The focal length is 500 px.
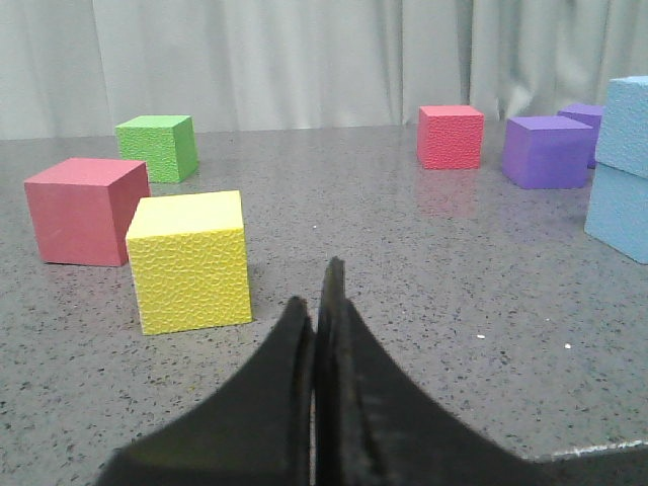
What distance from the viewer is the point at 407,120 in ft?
2.598

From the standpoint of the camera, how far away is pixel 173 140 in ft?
1.678

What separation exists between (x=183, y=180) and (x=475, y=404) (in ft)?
1.326

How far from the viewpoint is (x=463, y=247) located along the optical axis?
1.221ft

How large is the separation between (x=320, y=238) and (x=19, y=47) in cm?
58.6

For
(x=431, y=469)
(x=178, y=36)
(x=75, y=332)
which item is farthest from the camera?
(x=178, y=36)

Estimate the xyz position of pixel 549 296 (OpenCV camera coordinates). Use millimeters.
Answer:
(138, 46, 307)

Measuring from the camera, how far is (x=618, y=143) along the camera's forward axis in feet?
1.151

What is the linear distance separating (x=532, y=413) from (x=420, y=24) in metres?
0.632

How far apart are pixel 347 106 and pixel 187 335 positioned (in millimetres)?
565

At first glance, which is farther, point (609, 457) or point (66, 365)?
point (66, 365)

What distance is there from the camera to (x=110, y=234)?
1.126 ft

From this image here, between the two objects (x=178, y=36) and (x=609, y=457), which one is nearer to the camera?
(x=609, y=457)

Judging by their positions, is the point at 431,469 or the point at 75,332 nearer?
the point at 431,469

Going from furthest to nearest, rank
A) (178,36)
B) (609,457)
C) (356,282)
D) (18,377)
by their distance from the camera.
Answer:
1. (178,36)
2. (356,282)
3. (18,377)
4. (609,457)

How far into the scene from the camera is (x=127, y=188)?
14.00 inches

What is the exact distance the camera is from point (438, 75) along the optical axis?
768 millimetres

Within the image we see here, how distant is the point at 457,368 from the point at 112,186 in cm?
24.6

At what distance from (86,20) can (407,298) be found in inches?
24.88

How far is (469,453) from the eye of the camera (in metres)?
0.062

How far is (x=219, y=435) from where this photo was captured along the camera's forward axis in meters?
0.063

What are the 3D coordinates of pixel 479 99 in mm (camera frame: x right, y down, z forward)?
(246, -193, 795)

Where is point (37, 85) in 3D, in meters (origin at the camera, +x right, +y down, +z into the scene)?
(-0.415, -0.195, 0.724)
